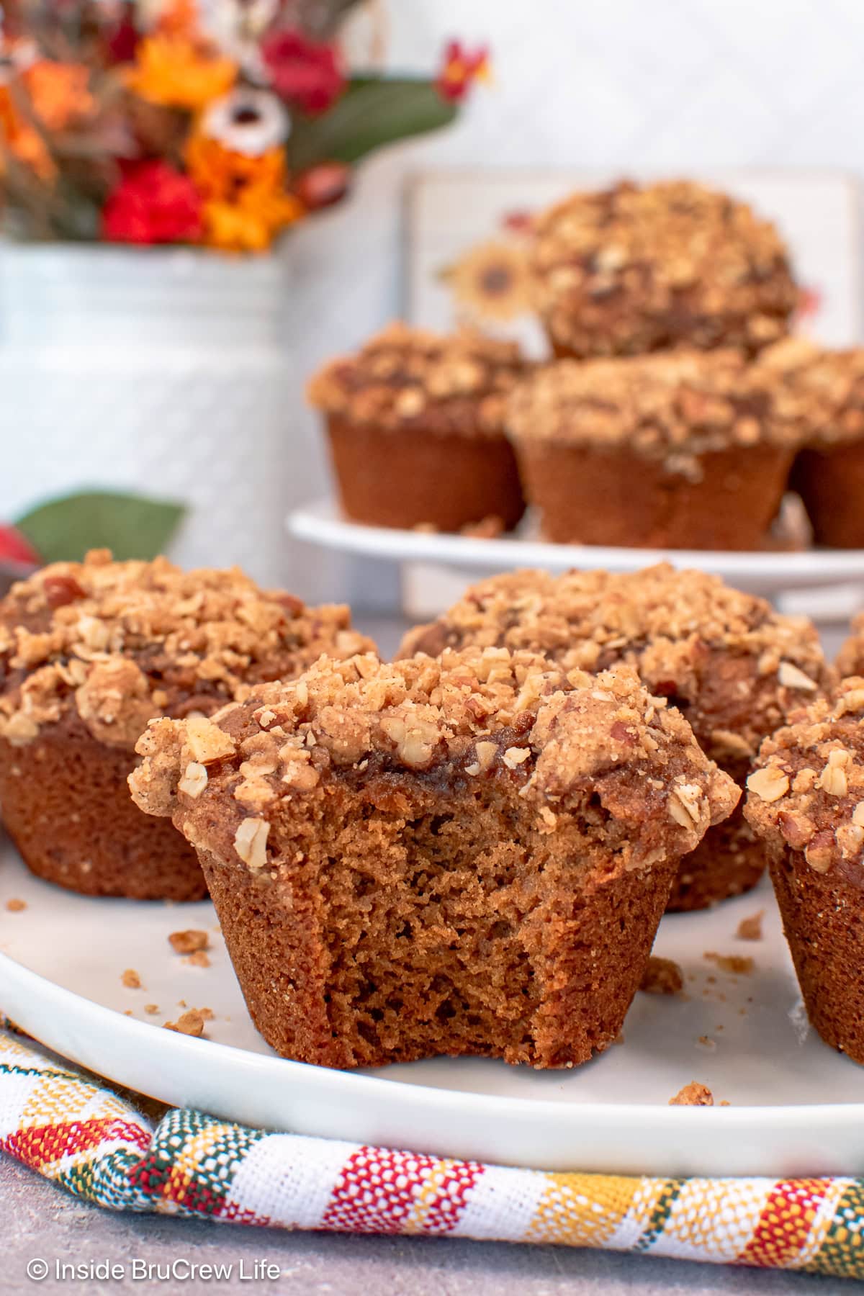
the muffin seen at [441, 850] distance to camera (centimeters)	30.4
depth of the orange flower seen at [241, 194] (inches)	20.2
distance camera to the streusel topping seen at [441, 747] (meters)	0.299
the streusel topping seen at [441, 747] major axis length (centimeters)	8.4
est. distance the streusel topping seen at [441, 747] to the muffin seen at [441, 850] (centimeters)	1.6
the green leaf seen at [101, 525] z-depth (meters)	0.488
